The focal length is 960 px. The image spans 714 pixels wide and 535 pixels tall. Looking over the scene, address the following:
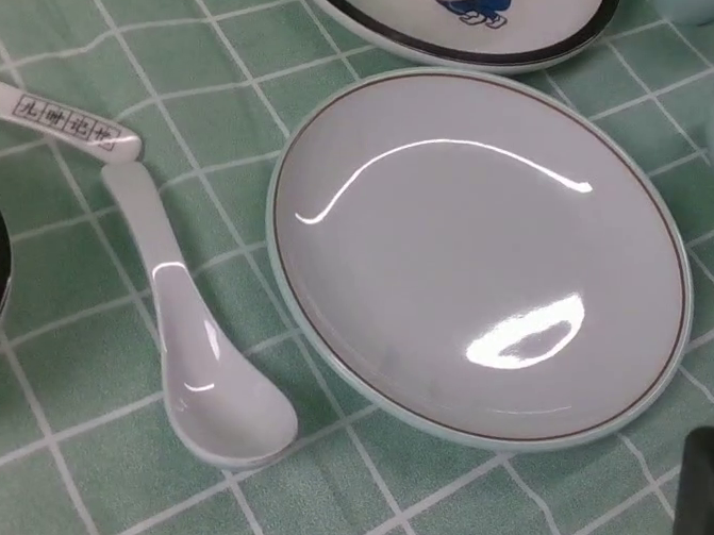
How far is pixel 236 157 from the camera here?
0.41m

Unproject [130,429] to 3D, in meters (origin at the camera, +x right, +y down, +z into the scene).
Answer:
(-0.079, 0.057, 0.341)

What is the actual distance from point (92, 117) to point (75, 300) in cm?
8.0

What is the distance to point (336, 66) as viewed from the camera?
0.45 m

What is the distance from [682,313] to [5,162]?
282 millimetres

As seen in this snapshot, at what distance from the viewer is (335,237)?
0.39m

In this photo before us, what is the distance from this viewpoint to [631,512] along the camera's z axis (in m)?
0.37

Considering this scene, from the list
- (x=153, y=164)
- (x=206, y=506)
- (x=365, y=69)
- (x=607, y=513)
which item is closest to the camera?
(x=206, y=506)

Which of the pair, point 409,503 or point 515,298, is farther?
point 515,298

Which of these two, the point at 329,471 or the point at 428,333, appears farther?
the point at 428,333

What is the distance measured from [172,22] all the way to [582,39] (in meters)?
0.20

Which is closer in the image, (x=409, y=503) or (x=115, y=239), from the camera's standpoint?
(x=409, y=503)

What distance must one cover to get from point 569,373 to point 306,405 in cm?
10.7

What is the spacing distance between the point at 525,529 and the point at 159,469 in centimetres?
13.4

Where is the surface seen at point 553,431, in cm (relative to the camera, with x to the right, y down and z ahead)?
(7.4, 6.2, 36.1)

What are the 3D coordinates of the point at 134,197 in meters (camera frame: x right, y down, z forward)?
(-0.087, -0.027, 0.378)

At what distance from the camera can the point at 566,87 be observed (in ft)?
1.58

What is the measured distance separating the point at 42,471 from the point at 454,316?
0.541 feet

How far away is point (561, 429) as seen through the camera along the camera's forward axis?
0.36 m

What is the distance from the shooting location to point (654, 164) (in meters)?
0.47

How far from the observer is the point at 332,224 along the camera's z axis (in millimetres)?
395

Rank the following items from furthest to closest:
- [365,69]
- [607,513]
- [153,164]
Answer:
[365,69] → [153,164] → [607,513]

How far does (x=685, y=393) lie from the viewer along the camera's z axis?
0.40m
